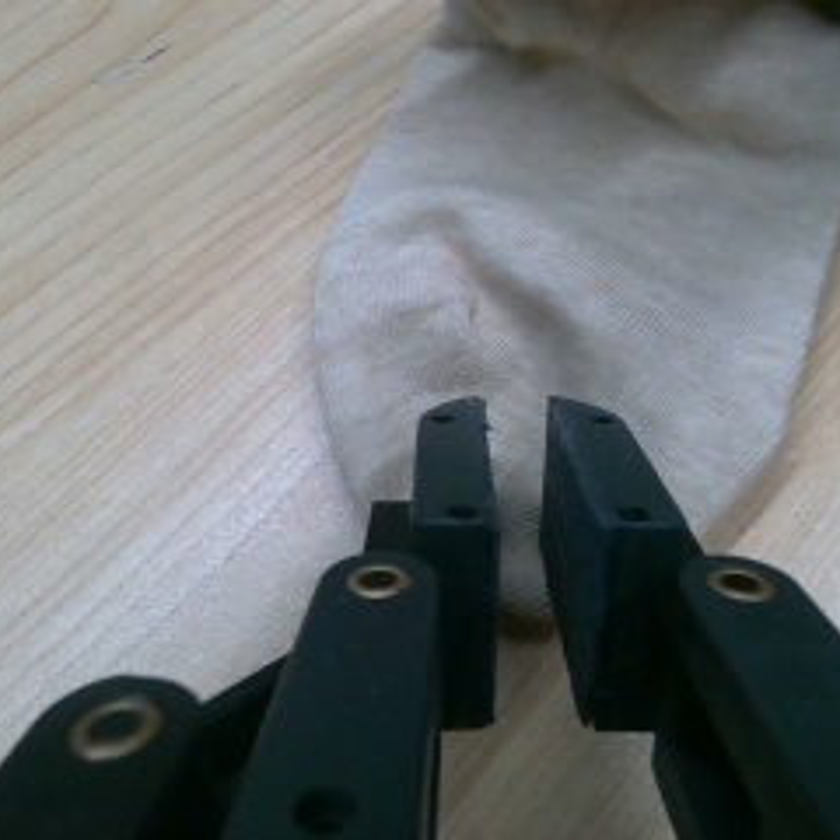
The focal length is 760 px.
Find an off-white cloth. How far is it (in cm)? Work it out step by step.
Pixel: (582, 236)
Endpoints: (341, 219), (803, 349)
Span in the image = sqrt((803 - 341)^2 + (349 - 219)^2) = 480 px
Actual span ≈ 8.1 cm
Depth = focal length * actual span / span in the image = 760 * 8.1 / 480 = 12.8 cm
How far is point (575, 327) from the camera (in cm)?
11.2
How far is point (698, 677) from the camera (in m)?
0.062
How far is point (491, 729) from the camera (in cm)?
10.6
